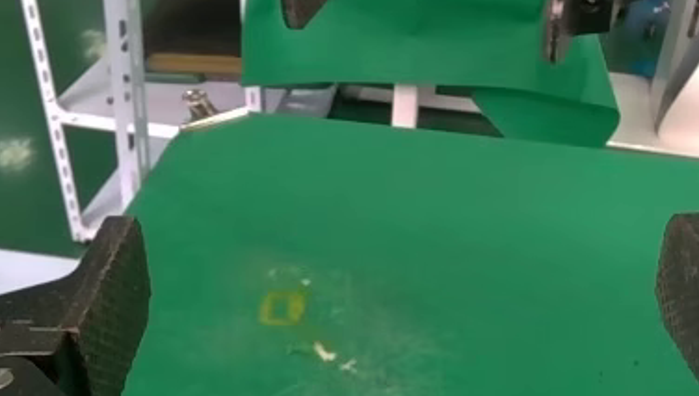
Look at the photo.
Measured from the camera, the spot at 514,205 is 74 cm away.
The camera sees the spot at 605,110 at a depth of 144 cm.
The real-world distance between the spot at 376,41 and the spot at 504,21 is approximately 23 cm.
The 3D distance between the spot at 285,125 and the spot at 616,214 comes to 33 cm.
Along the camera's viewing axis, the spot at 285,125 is 83 cm out.
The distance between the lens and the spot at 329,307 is 61 cm.
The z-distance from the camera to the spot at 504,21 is 144 cm.
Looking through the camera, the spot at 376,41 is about 146 cm away.
